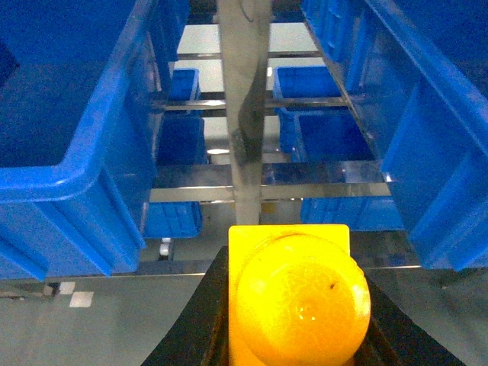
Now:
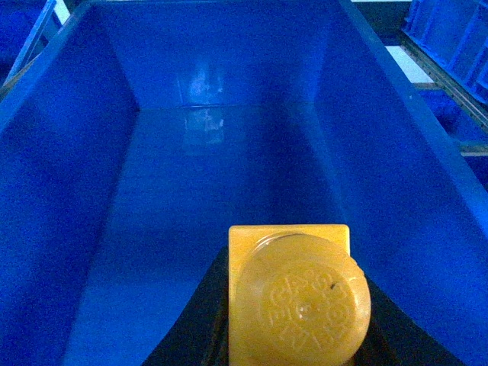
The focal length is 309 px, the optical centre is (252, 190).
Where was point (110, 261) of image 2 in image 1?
out of view
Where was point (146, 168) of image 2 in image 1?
[5, 115]
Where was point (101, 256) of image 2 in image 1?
out of view
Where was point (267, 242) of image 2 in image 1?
moved
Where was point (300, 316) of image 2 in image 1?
moved
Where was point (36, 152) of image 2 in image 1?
out of view
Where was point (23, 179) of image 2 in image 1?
out of view
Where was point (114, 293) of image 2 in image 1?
out of view
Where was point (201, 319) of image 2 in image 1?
on the gripper
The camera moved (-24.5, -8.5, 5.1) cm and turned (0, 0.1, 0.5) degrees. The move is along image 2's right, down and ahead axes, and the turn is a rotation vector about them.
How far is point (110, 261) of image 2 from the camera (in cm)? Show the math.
In image 1: out of view, so can't triangulate
Depth by eye ≈ 34.1 cm
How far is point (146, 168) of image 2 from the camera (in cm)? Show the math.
In image 1: (5, 115)
Lens distortion: small
Without the rotation = (5, 115) rotated by (0, -0.1, -0.5) degrees = (3, 117)
Disparity in x = 3 − 146 = -143 px
Pixels from centre = 3 − 252 = -249 px
Depth = (focal length × move right − pixels from centre × move ahead) ÷ disparity = (309 × (-24.5) − (-249) × 5.1) ÷ (-143) = (-7570.5 − (-1269.9)) ÷ (-143) = -6300.6 ÷ (-143) = 44.1 cm
